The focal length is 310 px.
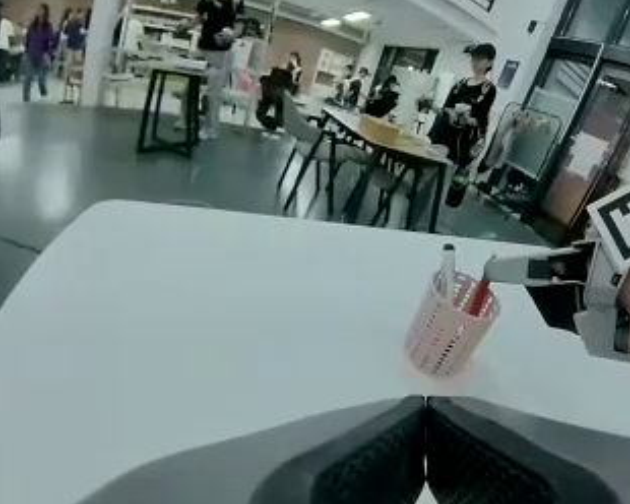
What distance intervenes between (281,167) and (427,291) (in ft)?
9.829

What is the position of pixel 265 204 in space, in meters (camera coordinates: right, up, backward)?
(-0.370, 0.347, -2.338)

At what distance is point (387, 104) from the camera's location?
345.9 cm

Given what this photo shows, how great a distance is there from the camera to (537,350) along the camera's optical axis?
0.371m

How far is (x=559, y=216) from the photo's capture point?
3.076 metres

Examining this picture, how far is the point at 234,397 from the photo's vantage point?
0.898ft

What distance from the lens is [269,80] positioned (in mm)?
4040

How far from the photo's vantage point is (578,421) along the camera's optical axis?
25.9 centimetres

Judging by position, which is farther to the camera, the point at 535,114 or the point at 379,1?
the point at 379,1

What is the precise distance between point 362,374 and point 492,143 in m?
4.640

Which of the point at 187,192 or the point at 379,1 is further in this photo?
the point at 379,1

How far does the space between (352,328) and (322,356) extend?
6.2 cm

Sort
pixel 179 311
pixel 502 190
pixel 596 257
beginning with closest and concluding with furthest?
pixel 596 257, pixel 179 311, pixel 502 190

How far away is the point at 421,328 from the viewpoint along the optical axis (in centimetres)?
31.4

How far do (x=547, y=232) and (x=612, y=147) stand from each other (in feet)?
4.635

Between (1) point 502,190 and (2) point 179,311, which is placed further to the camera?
(1) point 502,190

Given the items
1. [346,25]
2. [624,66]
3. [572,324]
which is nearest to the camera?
[572,324]

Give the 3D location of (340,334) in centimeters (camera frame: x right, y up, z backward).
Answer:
(2.7, -9.7, -36.1)

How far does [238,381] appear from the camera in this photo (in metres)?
0.289

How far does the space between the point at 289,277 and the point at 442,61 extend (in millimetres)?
6322

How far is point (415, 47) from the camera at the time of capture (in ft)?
16.276

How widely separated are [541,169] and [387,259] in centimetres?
399.3

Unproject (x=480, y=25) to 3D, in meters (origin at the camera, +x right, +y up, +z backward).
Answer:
(2.358, 3.702, -3.716)
